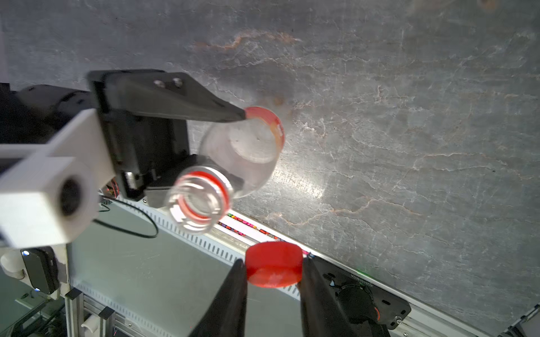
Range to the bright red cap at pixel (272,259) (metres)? 0.09 m
